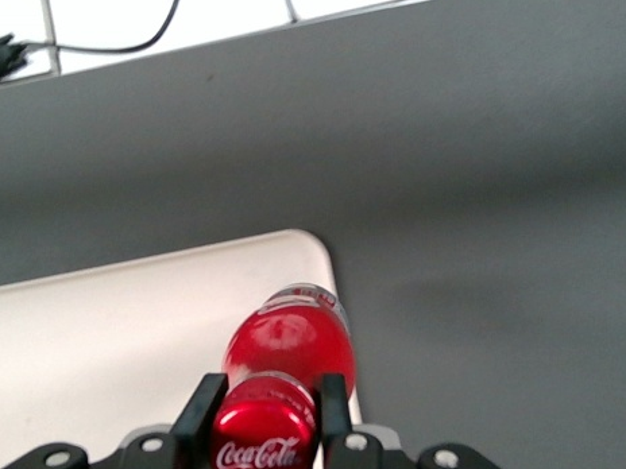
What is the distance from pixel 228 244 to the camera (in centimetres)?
47.3

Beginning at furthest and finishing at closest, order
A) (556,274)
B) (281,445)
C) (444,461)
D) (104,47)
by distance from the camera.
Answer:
(104,47) → (556,274) → (281,445) → (444,461)

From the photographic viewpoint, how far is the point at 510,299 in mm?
462

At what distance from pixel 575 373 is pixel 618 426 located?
5.7 cm

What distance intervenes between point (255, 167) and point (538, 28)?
0.28m

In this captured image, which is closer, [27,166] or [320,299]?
[320,299]

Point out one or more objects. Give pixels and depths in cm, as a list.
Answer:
- coke bottle (266,452): 12.3 cm
- tray (77,361): 47.9 cm

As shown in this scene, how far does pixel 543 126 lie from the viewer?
463 millimetres

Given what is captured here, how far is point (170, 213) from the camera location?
47.9 cm

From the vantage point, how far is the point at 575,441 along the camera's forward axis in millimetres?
457

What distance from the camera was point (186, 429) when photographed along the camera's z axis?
0.393 ft

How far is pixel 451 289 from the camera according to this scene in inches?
18.29

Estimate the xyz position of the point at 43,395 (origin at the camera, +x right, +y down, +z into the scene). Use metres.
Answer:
(-0.253, 0.151, 0.480)

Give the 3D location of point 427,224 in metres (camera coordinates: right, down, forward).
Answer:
(0.101, -0.009, 0.466)

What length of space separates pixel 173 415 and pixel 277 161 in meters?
0.25

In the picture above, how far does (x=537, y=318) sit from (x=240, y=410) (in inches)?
15.77

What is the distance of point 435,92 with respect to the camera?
18.41 inches

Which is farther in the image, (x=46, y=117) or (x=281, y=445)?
(x=46, y=117)
